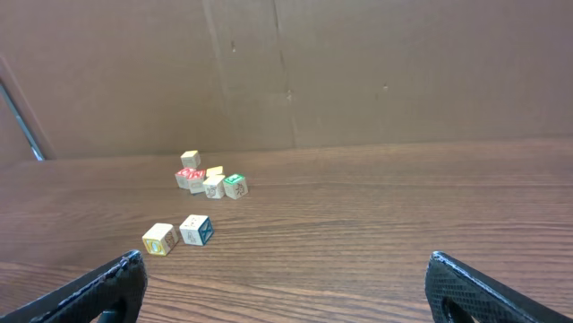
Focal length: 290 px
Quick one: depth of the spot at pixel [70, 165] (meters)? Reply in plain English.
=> In camera coordinates, the spot at pixel [70, 165] has a depth of 0.80 m.
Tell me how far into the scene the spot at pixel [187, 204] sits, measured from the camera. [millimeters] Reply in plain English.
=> The camera sees the spot at pixel [187, 204] at a depth of 510 mm.
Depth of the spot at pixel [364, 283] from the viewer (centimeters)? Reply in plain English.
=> The depth of the spot at pixel [364, 283] is 30 cm.
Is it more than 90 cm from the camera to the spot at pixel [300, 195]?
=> nope
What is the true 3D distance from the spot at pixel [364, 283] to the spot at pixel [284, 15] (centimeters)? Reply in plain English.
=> The spot at pixel [364, 283] and the spot at pixel [284, 15] are 47 cm apart.
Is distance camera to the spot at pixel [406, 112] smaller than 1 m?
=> yep
